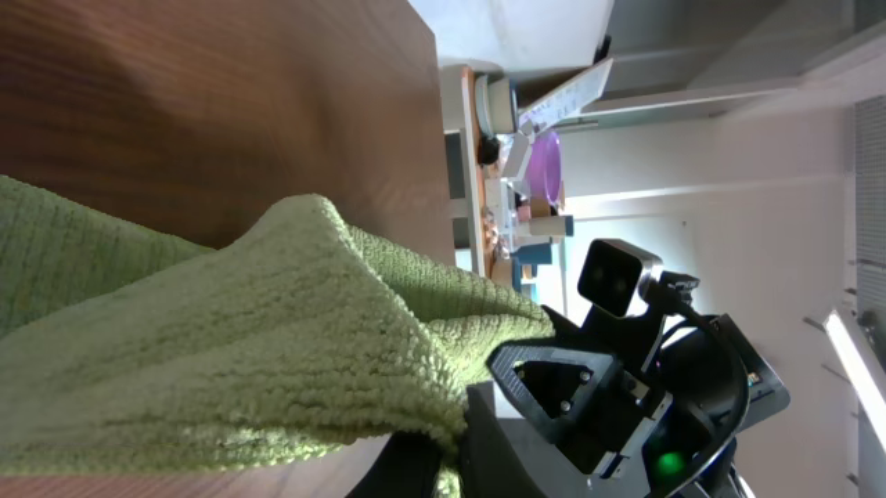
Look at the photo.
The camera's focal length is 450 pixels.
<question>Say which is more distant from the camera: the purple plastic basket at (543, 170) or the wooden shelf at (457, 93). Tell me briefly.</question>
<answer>Looks like the purple plastic basket.</answer>
